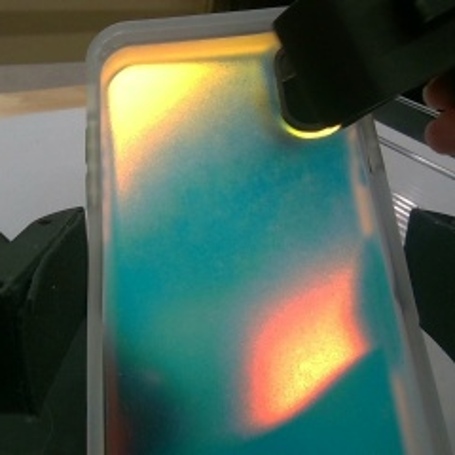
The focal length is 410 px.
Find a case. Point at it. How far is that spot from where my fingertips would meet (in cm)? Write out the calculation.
Where the fingertips would meet: at (239, 235), depth ≈ 11.2 cm
Case: at (247, 285), depth ≈ 8.6 cm
Forward = object depth - fingertip depth = 8.6 - 11.2 = -2.6 cm
Right of the fingertips ≈ -0.1 cm
Down from the fingertips ≈ 1.0 cm
Total distance = √(forward² + right² + down²) = √((-2.6)² + (-0.1)² + 1.0²) = 2.8 cm
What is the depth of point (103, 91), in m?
0.10
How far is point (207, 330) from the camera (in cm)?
8.3
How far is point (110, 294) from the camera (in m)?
0.08
